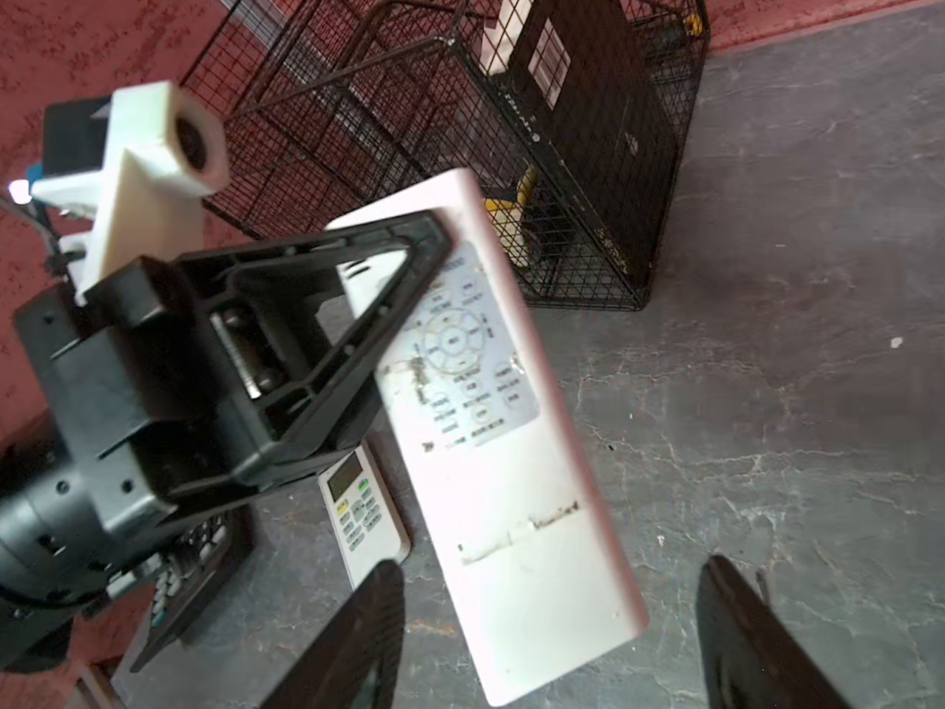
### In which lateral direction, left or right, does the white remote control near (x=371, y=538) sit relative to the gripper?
left

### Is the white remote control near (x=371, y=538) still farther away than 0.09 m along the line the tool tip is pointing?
yes

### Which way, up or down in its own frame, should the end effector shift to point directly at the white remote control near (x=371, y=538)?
down

